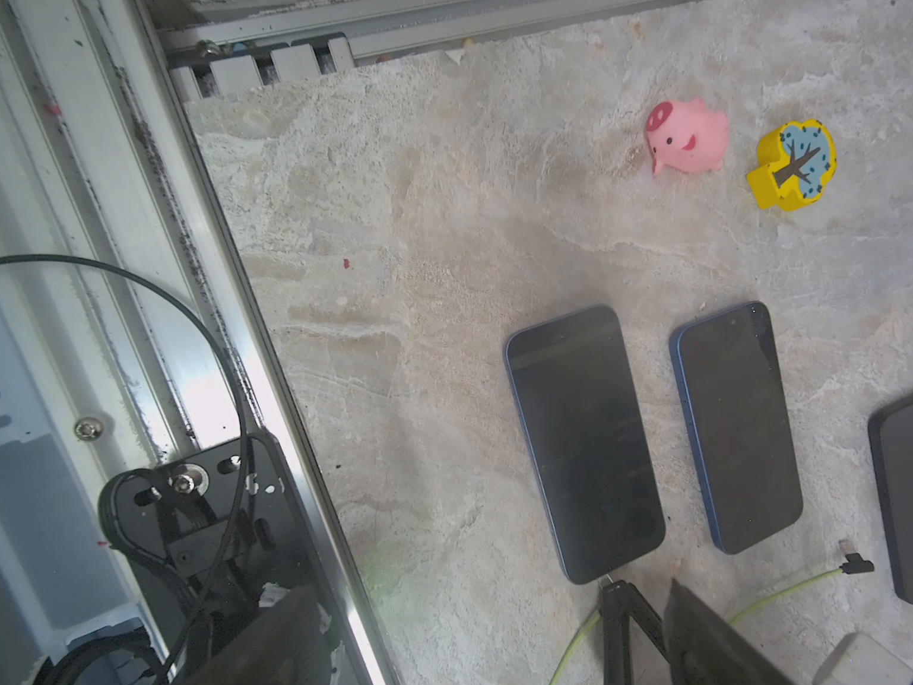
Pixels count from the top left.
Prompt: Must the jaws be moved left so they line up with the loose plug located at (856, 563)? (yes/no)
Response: No.

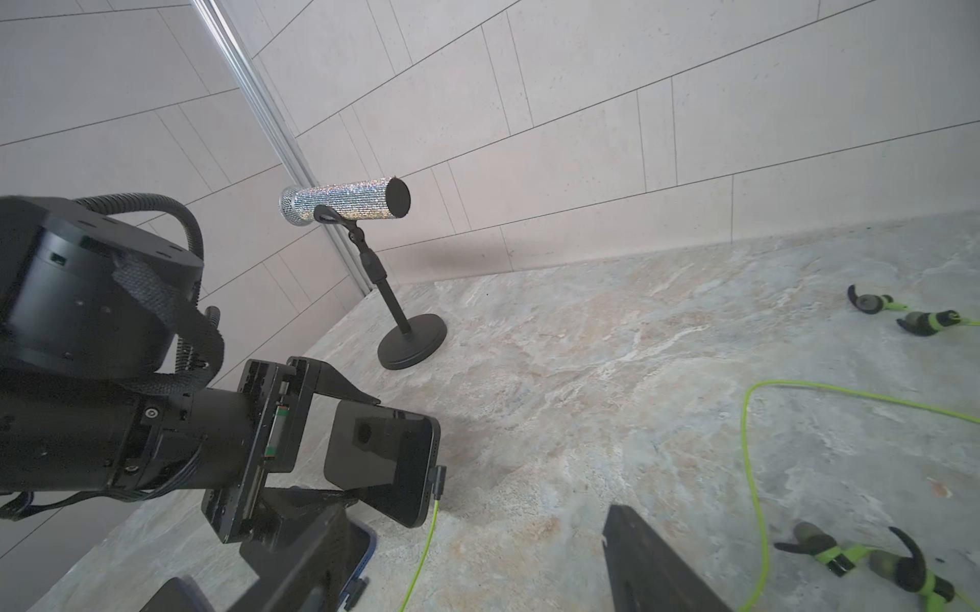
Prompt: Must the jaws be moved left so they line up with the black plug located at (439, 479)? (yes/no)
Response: Yes.

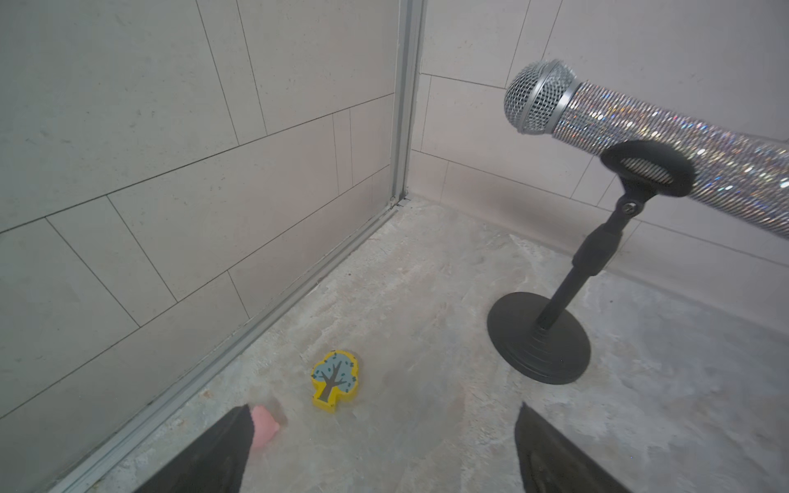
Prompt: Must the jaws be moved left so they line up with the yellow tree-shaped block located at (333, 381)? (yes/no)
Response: Yes.

